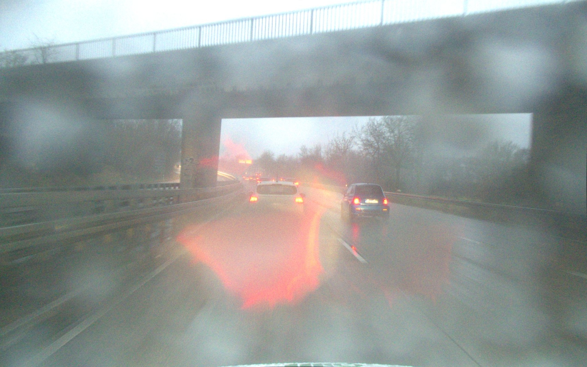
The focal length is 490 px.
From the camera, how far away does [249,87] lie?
1994 centimetres

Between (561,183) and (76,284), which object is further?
(561,183)

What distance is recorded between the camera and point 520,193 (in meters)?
26.6

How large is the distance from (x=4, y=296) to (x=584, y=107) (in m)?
19.3

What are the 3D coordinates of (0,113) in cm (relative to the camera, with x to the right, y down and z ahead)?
(-2054, -438, 3404)

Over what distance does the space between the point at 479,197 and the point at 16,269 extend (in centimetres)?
2539

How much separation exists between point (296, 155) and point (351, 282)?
663cm

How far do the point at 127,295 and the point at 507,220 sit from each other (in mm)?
19597

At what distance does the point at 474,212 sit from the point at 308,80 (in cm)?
1243

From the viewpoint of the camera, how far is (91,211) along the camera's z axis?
35.7 feet

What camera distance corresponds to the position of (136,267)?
811 cm

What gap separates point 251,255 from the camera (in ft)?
44.1

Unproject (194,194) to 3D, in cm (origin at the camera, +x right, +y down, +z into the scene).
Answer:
(-487, 63, 2324)

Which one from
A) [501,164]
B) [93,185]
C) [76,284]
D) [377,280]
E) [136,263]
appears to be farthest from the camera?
[501,164]

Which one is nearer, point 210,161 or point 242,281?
point 242,281

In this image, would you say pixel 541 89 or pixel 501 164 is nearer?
pixel 541 89

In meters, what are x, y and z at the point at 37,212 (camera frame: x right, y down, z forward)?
(-4.43, 0.52, 8.39)

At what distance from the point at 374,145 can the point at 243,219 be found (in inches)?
299

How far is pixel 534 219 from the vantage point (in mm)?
21300

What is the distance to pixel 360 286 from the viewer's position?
7.24 metres

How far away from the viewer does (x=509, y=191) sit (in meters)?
26.7

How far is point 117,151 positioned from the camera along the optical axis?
76848mm

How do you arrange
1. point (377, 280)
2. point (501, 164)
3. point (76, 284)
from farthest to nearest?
1. point (501, 164)
2. point (377, 280)
3. point (76, 284)
